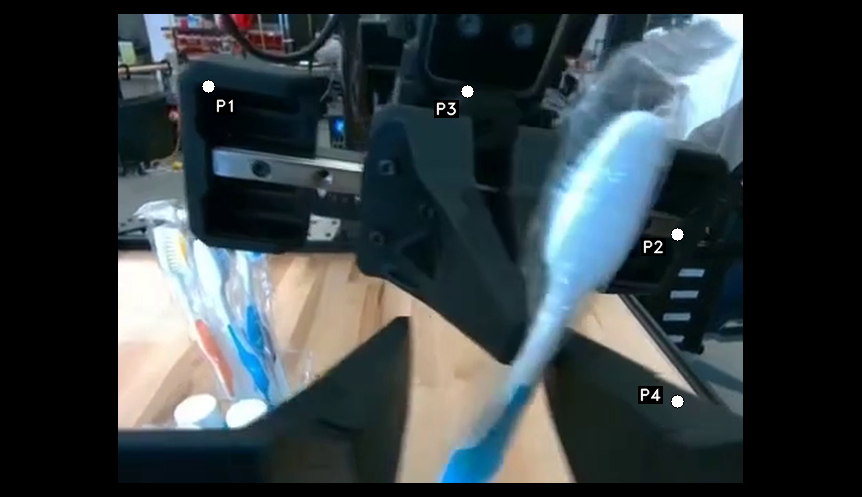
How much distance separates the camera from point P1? 14cm
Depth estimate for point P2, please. 18cm
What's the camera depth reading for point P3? 17cm
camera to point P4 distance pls 7cm
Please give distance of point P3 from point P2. 10cm
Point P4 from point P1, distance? 15cm
